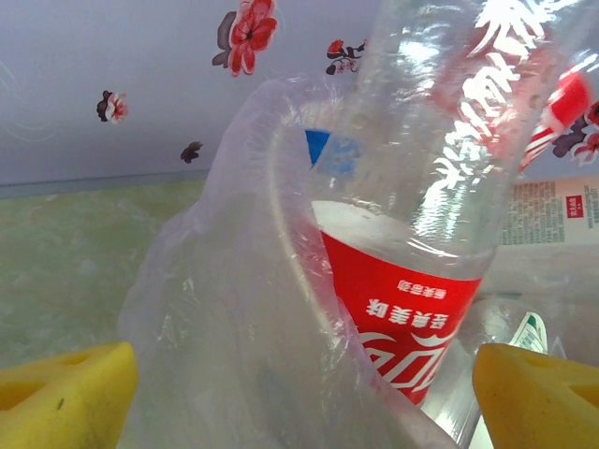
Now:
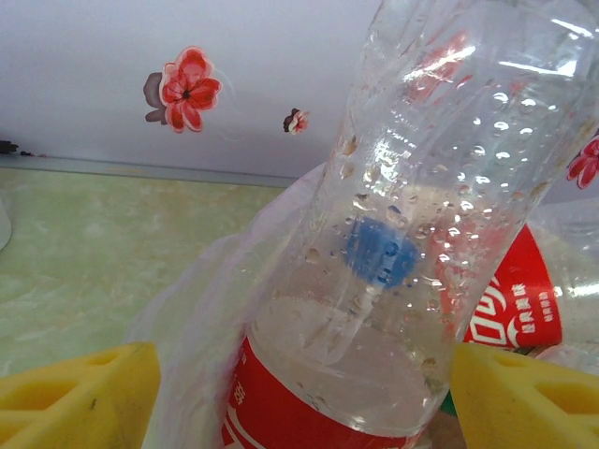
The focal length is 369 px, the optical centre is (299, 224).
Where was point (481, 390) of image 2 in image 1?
on the gripper
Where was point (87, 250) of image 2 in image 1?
out of view
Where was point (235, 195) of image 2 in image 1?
[56, 207]
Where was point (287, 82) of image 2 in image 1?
[85, 59]
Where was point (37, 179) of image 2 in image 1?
out of view
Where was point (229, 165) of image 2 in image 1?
[41, 172]
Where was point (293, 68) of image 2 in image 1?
[87, 40]
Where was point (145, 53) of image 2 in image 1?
out of view
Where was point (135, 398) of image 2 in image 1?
on the gripper
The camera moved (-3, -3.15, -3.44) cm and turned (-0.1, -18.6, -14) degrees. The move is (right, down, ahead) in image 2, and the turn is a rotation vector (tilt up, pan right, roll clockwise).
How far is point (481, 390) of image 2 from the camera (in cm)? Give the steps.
Match in image 1: it moves with the camera, so can't triangulate
Depth by eye ≈ 8.2 cm
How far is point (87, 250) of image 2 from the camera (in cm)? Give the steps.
Match in image 1: out of view, so can't triangulate
Depth by eye ≈ 40.5 cm
